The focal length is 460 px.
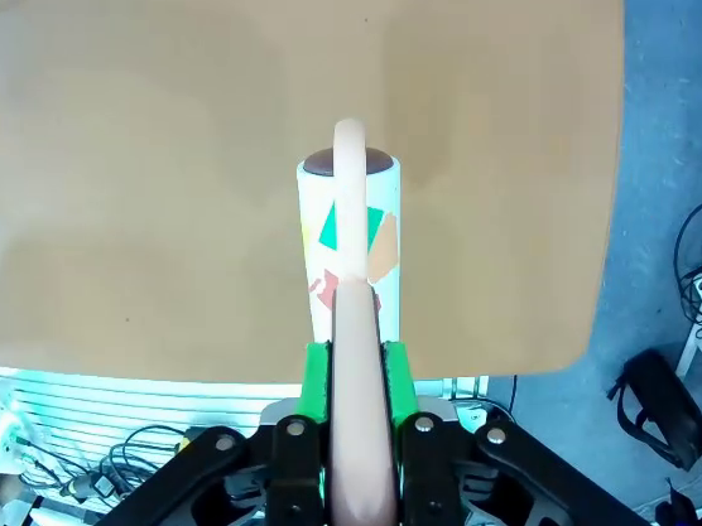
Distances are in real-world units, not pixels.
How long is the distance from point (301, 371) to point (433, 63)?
0.314 metres

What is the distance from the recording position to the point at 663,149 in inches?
40.65

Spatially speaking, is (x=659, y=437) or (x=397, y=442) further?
(x=659, y=437)

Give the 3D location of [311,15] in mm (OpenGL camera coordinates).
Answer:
(-30, 177, -294)

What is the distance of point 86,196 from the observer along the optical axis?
0.375m

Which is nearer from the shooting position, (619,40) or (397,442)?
(397,442)

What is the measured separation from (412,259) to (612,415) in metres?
1.631

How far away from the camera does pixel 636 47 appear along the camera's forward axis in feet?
2.957

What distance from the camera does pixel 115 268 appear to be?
1.347 feet

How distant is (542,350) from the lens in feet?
1.396

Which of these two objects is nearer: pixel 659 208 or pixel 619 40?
pixel 619 40

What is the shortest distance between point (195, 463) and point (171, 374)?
1.369ft

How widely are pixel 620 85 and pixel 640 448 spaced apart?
1986 mm

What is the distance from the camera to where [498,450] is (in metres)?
0.097

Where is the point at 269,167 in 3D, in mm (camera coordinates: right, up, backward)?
(-65, 76, -353)

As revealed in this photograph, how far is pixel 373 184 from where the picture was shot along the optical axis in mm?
187

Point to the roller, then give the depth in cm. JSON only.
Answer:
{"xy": [349, 237], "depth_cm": 17.1}

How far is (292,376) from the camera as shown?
457 mm
